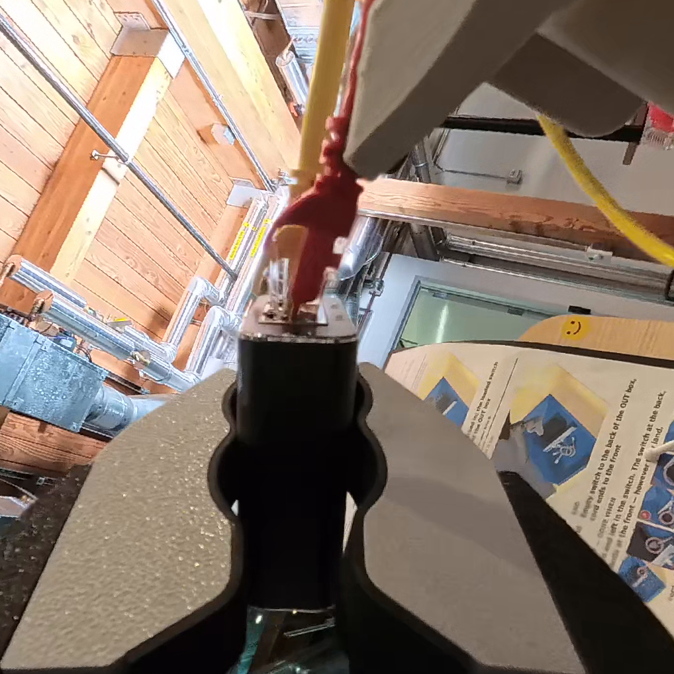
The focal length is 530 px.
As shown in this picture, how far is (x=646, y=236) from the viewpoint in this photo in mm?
247

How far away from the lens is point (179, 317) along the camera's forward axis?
313.5 centimetres

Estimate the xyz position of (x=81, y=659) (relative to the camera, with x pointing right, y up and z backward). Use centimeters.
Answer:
(-3.0, -3.8, -5.6)

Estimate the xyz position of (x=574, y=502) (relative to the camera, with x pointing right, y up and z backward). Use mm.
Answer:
(193, -141, -438)

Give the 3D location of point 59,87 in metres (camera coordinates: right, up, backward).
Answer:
(-1.065, 0.918, -2.106)

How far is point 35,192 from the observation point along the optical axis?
2.578 m

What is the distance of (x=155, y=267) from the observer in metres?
3.390

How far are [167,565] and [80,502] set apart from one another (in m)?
0.021

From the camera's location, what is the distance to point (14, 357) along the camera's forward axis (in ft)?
6.396

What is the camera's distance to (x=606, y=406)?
463 millimetres

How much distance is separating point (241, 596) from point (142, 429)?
4.1 cm

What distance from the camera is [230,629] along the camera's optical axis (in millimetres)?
66

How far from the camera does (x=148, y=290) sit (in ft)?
11.072

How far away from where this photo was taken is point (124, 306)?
10.554ft
